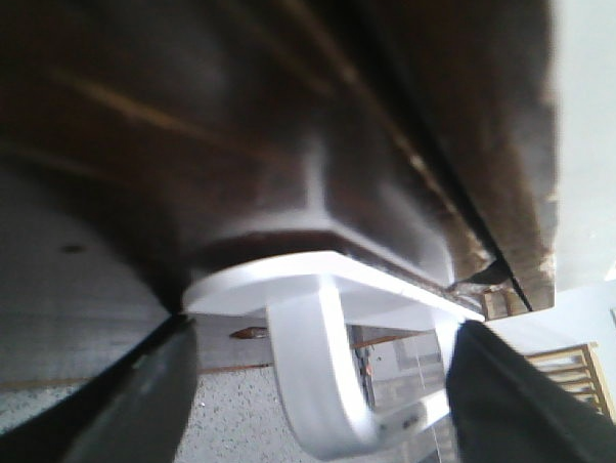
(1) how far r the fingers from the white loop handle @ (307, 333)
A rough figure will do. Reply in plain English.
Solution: That's about 2 cm.
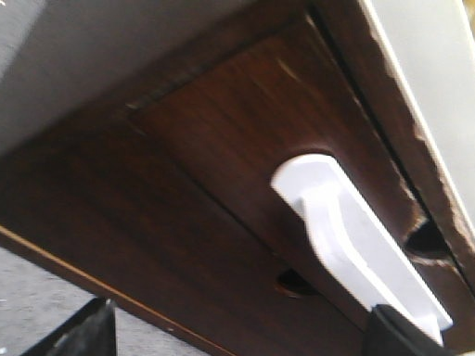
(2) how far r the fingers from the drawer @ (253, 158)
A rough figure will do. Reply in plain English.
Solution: That's about 10 cm.
